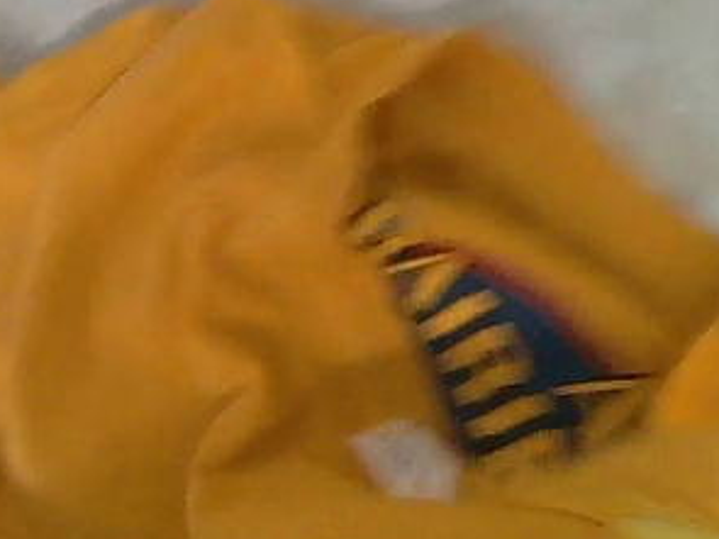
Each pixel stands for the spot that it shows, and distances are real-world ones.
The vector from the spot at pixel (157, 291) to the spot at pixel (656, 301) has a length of 15.4 centimeters.
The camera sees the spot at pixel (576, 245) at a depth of 25.7 centimeters.
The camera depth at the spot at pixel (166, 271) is 31.0 centimeters.
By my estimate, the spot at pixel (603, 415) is 24.4 centimeters from the camera.
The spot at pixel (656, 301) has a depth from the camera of 24.4 centimeters.
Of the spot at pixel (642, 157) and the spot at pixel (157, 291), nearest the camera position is the spot at pixel (642, 157).
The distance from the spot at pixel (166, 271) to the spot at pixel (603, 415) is 14.3 centimeters.
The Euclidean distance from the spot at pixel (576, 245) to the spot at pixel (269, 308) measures 9.6 centimeters.
